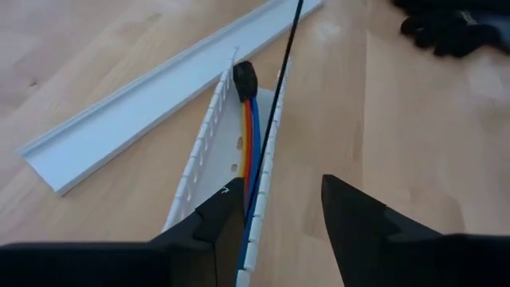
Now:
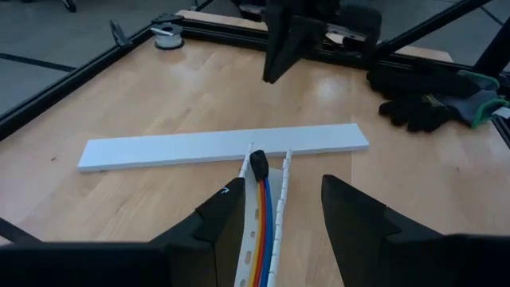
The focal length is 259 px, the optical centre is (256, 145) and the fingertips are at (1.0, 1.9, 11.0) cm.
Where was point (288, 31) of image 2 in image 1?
out of view
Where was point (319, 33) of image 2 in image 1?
out of view
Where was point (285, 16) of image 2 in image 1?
out of view
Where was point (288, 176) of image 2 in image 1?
[281, 105]
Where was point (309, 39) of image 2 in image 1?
out of view
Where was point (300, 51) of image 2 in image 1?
out of view
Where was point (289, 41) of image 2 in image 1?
out of view
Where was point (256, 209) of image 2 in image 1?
[239, 138]
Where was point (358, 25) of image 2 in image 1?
out of view
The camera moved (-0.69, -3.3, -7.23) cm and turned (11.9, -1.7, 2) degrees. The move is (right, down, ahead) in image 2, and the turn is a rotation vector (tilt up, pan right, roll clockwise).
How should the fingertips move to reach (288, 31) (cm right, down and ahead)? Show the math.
Match in image 1: out of view, so can't triangulate
Depth by eye ~ 29.4 cm
Right of the camera ~ 3.7 cm
Down from the camera ~ -13.1 cm
From the fingertips = (right, down, depth) - fingertips = (3.7, -13.1, 29.4) - (1.0, 1.9, 11.0) = (2.7, -15.0, 18.4) cm
Between the fingers? no
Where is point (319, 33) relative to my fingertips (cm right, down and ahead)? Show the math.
Match in image 1: out of view, so can't triangulate
Depth by eye ~ 29.7 cm
Right of the camera ~ 7.3 cm
Down from the camera ~ -13.0 cm
From the fingertips = (right, down, depth) - fingertips = (7.3, -13.0, 29.7) - (1.0, 1.9, 11.0) = (6.3, -14.9, 18.7) cm
Between the fingers? no
